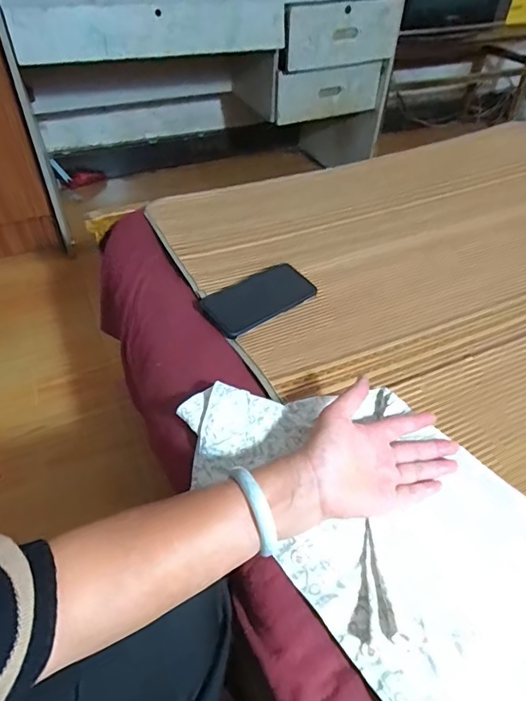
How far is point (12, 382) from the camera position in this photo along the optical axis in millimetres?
1076

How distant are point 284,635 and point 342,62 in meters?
1.441

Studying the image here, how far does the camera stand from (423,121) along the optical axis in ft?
7.089

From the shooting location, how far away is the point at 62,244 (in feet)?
4.832

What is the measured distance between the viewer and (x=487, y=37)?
1671mm

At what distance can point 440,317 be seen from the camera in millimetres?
615

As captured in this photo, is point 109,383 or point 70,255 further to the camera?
point 70,255

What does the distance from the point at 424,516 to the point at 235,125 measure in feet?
5.717

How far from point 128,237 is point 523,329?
61.9 cm

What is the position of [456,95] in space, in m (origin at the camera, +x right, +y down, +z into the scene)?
(0.898, -1.182, 2.068)

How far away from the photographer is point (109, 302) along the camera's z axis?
2.396ft

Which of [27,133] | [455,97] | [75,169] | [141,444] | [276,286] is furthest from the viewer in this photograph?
[455,97]

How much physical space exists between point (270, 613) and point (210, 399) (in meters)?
0.204

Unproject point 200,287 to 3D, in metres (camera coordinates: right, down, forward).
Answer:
(-0.089, -0.090, 0.636)

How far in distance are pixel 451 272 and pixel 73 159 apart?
5.320ft

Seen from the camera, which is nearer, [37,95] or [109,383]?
[109,383]

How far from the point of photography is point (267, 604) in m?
0.375

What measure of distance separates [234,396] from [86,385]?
2.556ft

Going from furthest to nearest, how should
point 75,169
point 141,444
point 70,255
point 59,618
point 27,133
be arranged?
point 75,169
point 70,255
point 27,133
point 141,444
point 59,618

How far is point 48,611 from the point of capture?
0.980 ft

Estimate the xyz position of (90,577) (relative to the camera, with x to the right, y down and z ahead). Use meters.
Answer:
(-0.121, 0.159, 0.316)

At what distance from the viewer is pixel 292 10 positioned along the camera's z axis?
1.146m
